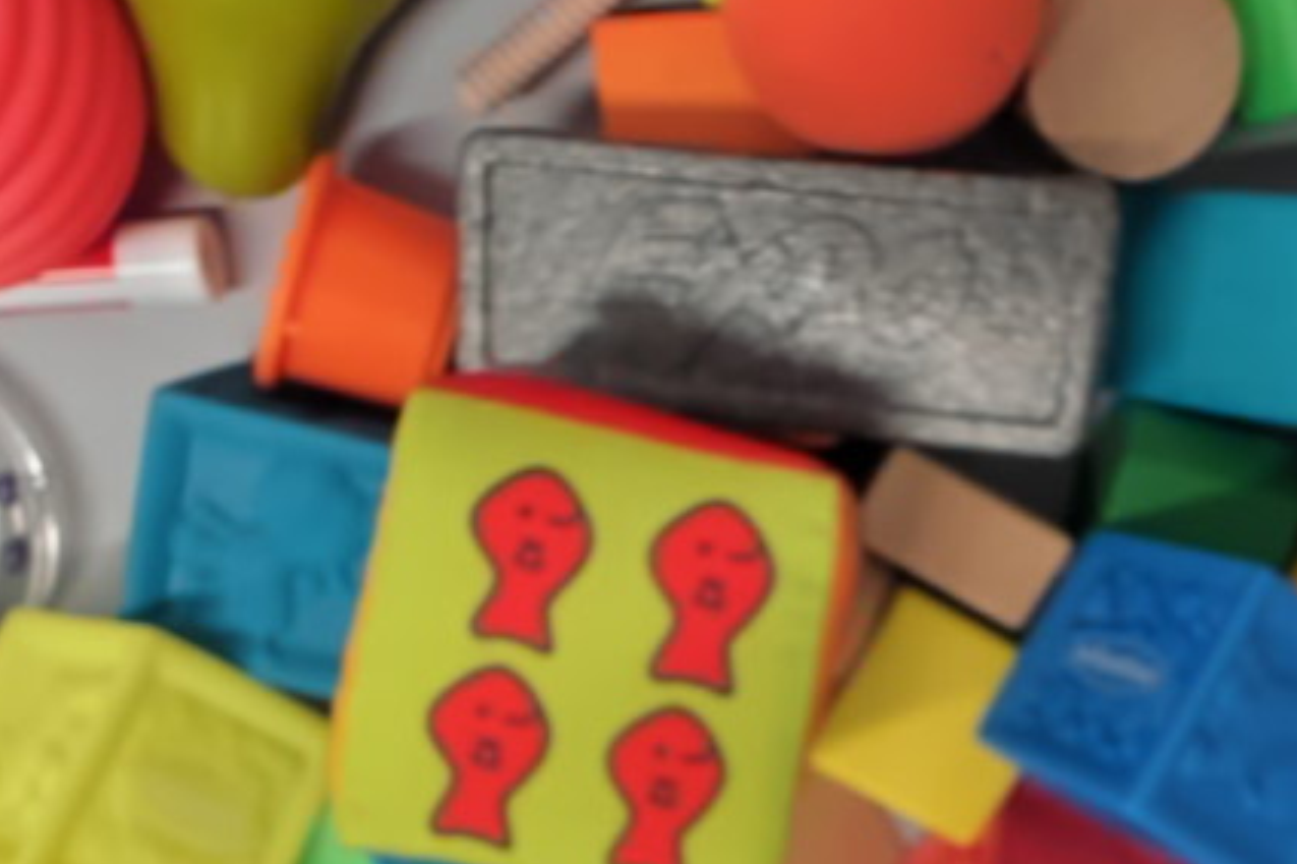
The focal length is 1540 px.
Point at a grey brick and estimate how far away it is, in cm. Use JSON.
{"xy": [798, 285], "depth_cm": 29.5}
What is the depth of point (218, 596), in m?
0.320
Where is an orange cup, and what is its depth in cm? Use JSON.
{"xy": [358, 285], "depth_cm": 30.9}
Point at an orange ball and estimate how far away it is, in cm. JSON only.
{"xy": [883, 7], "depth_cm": 26.7}
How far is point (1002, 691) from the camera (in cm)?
33.1
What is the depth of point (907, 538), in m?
0.326
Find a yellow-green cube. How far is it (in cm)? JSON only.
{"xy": [596, 651], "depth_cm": 25.4}
